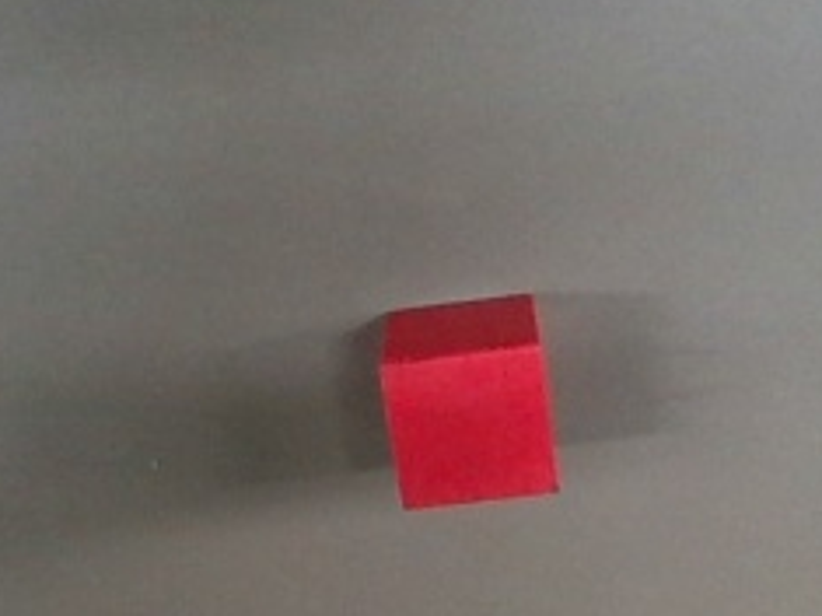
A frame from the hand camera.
<question>Depth of the small red cube near (466, 362) from the viewer in mm?</question>
<answer>290 mm</answer>
<question>Would the small red cube near (466, 362) go between two walls 20 mm apart? Yes or no?</question>
<answer>No</answer>
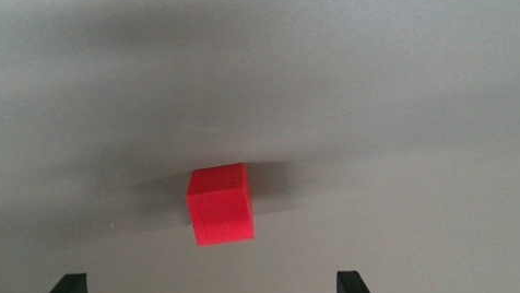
<question>Depth of the small red cube near (220, 203) from the viewer in mm?</question>
<answer>247 mm</answer>
